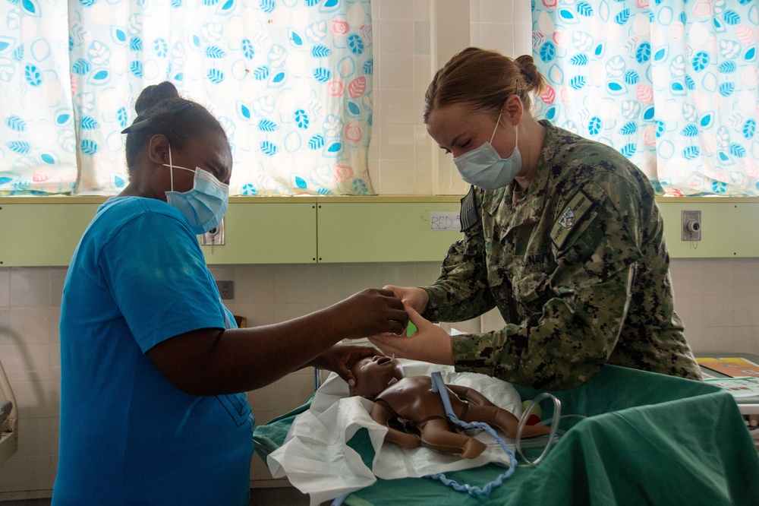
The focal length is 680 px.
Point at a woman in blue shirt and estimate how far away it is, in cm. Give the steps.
Pixel: (174, 331)
Edges: (162, 501), (190, 103)
Apparent span = √((190 − 162)² + (501 − 103)²) = 399 px
True span ≈ 71.4 cm
Distance = focal length × true span / apparent span = 680 × 71.4 / 399 = 121.7 cm
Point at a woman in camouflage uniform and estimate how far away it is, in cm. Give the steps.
Pixel: (540, 244)
Edges: (461, 52), (595, 371)
Apparent span = √((595 − 461)² + (371 − 52)²) = 346 px
True span ≈ 70.9 cm
Distance = focal length × true span / apparent span = 680 × 70.9 / 346 = 139.3 cm
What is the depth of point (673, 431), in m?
0.97
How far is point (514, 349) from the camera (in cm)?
130.3
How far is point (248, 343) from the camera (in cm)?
118.8
